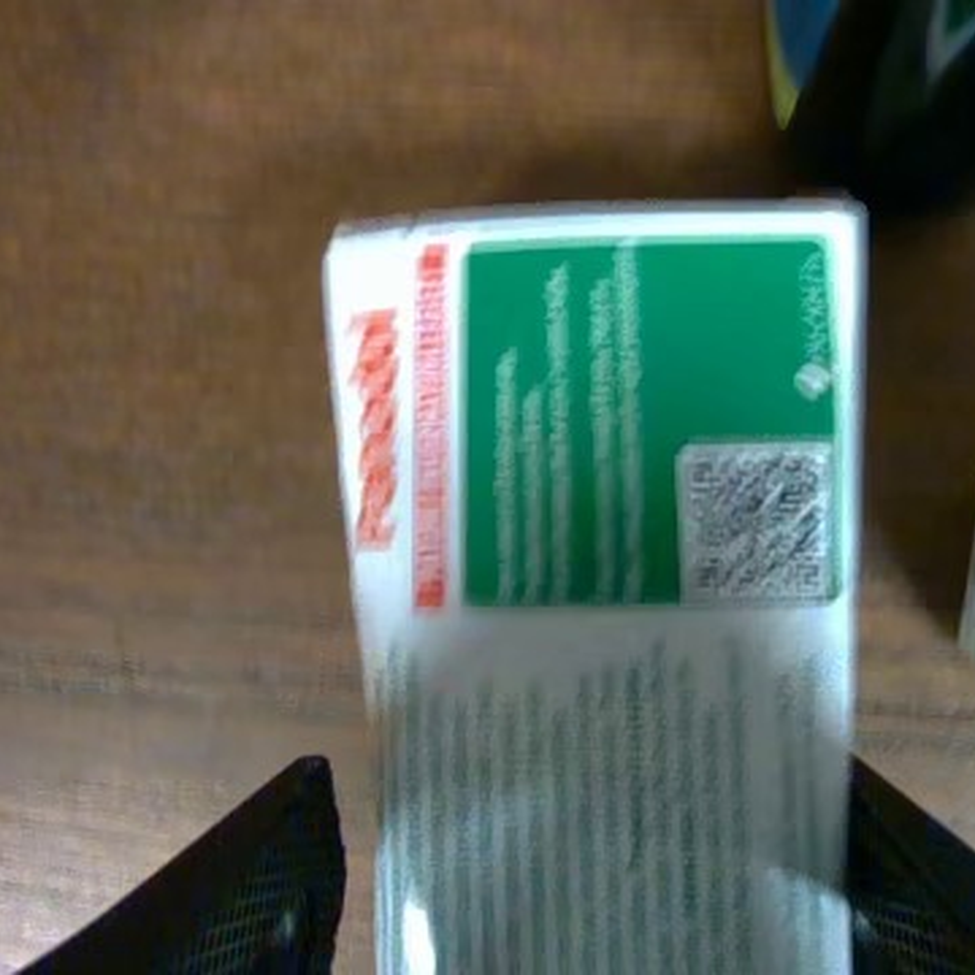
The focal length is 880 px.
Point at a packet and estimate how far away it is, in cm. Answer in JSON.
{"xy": [599, 353], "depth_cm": 7.5}
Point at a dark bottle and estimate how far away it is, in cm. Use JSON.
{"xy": [924, 85], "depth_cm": 7.4}
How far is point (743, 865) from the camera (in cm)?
7.5
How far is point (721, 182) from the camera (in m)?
0.11
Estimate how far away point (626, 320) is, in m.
0.07
